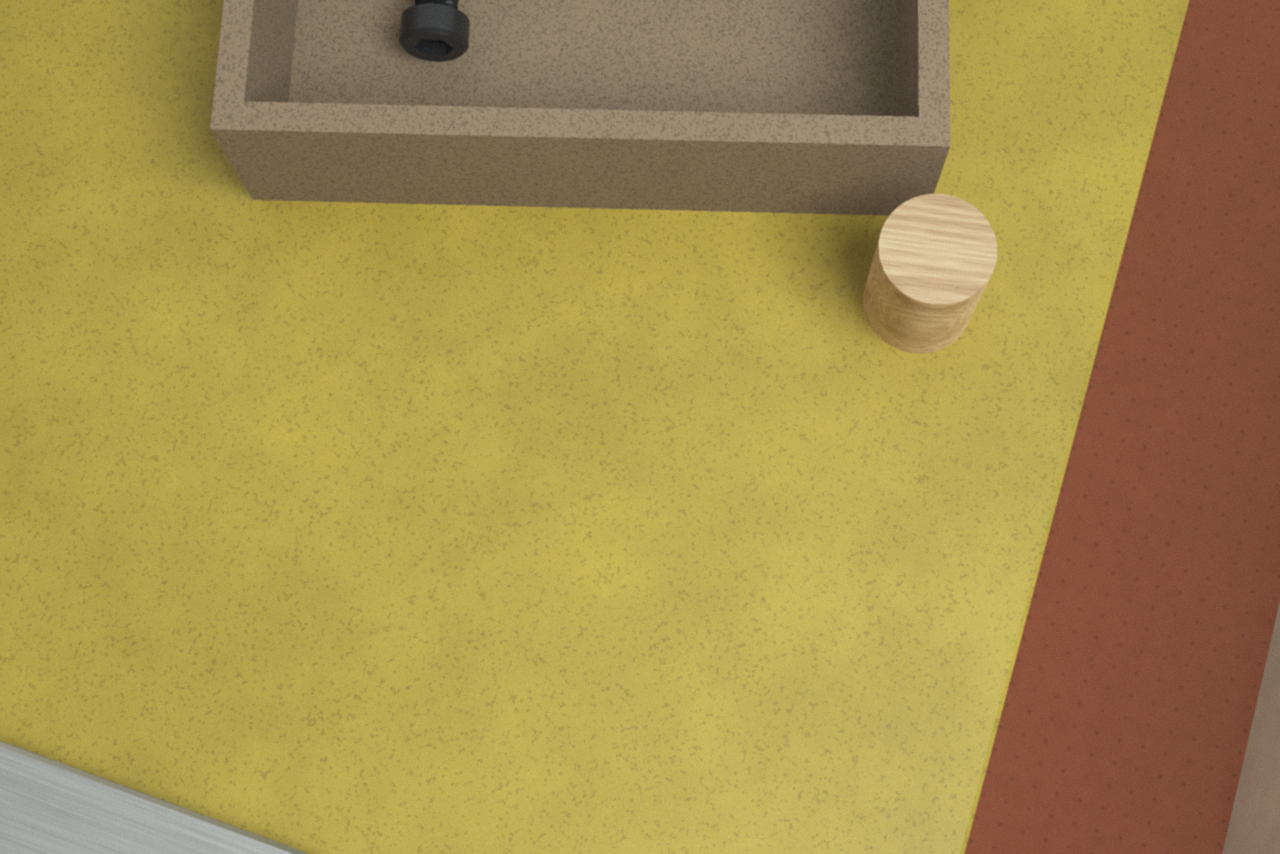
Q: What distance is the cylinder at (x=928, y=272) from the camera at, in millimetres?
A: 716mm
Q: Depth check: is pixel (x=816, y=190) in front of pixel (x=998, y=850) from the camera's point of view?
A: yep
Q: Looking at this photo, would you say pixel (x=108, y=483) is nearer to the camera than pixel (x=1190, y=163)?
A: yep
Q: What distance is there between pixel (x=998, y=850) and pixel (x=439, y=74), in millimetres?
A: 1067mm
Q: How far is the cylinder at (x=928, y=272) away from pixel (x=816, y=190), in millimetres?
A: 76mm
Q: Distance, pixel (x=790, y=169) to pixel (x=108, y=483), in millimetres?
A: 320mm
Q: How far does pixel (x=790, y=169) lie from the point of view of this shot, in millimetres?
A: 746mm
